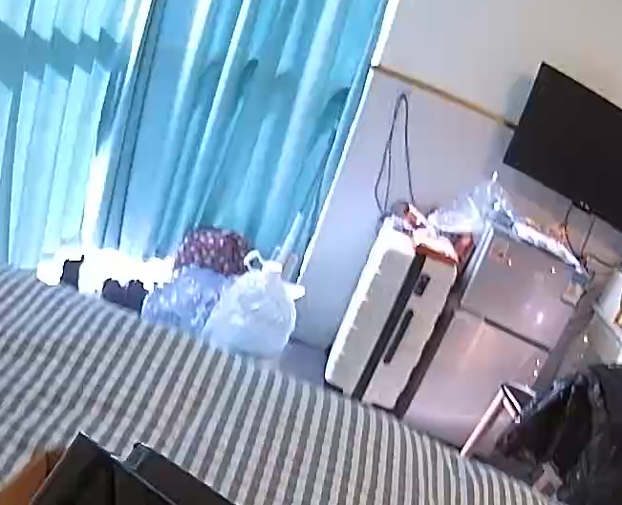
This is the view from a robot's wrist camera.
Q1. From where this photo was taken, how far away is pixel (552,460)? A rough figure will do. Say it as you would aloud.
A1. one hundred thirty-four centimetres

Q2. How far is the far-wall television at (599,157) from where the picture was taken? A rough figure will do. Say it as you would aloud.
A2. two hundred eight centimetres

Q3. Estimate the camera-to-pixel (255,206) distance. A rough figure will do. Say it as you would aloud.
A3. two hundred fifty-one centimetres

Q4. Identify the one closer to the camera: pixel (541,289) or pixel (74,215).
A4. pixel (541,289)

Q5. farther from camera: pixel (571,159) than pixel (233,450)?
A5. yep

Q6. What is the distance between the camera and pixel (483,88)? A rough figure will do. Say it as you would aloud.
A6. two hundred fifteen centimetres

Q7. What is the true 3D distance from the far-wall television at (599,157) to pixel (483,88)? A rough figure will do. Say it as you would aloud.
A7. fifty centimetres

